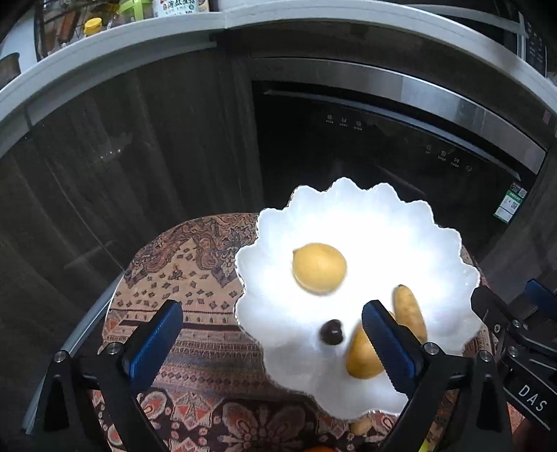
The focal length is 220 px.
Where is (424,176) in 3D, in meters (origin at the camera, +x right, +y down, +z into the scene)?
(0.271, -0.095, 0.343)

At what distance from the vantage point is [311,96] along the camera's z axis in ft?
1.200

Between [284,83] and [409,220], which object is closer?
[409,220]

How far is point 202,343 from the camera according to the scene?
0.723 feet

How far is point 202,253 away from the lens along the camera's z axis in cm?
31.2

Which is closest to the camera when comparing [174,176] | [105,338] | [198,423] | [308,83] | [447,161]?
[198,423]

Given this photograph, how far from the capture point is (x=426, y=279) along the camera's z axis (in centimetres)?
24.1

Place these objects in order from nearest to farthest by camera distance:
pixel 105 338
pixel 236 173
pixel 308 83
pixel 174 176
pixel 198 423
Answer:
pixel 198 423, pixel 105 338, pixel 308 83, pixel 174 176, pixel 236 173

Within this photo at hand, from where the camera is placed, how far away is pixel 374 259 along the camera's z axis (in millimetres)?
280

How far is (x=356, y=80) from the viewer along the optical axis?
0.298 meters

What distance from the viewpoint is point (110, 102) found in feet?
0.714

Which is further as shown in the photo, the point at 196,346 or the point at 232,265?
the point at 232,265

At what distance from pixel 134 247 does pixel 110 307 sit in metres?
0.145

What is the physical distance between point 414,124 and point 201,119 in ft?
1.293

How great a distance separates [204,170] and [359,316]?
0.408 m

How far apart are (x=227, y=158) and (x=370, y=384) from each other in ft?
1.687

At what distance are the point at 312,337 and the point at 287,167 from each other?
396 millimetres

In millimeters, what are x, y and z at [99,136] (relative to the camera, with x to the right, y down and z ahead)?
(-257, -136, 227)

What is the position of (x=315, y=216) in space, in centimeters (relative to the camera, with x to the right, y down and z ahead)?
(4.9, -1.3, 28.9)

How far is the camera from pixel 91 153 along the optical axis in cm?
22.6

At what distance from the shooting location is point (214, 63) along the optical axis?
0.348m

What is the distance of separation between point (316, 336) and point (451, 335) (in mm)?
161

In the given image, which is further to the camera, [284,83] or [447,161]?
[284,83]
